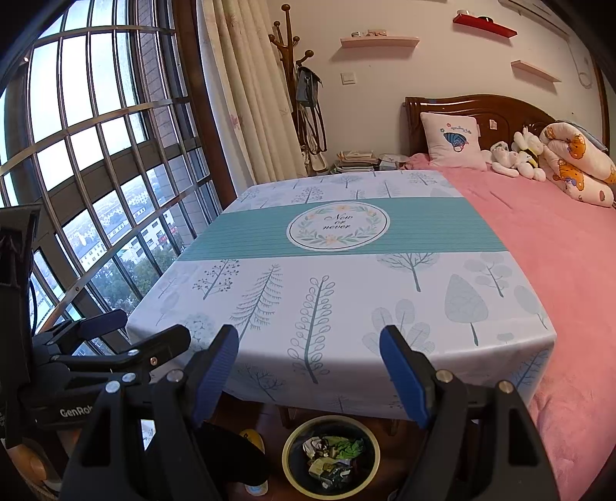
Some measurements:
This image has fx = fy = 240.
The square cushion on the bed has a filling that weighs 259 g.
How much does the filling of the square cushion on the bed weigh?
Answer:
The cushion's filling weighs 259 g.
Please report the distance between the lens and the round dark bin at 331,455. Answer in centimeters. Number only.
Answer:
51.2
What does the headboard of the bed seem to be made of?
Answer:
The headboard seems to be made of dark, polished wood.
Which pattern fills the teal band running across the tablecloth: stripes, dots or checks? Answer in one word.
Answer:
Stripes
whether the coat stand at 296,96 is farther from the viewer than the point at 235,248
Write 1 for yes and 0 for no.
Answer:
1
depth check: the point at 385,342 vs the point at 365,168, which is farther
Answer:
point at 365,168
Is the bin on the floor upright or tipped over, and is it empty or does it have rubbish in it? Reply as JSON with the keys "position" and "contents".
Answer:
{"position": "upright", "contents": "has rubbish in it"}
